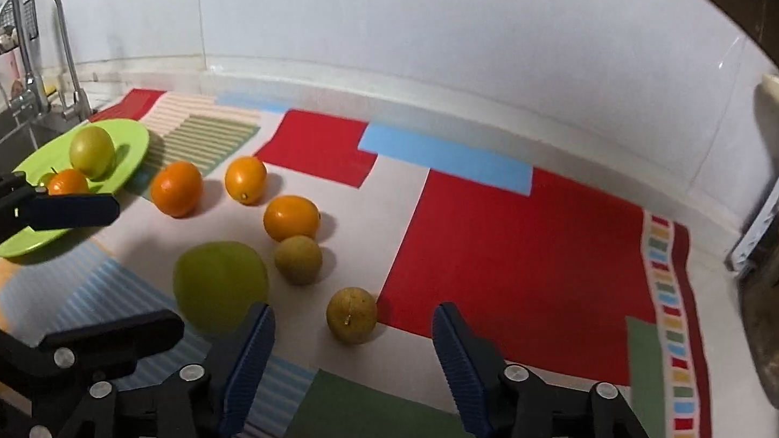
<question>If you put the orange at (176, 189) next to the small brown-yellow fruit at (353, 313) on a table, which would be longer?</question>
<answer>The orange</answer>
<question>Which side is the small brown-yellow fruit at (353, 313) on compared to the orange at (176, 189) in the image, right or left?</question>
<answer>Right</answer>
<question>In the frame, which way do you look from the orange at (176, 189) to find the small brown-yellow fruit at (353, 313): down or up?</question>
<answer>Down</answer>
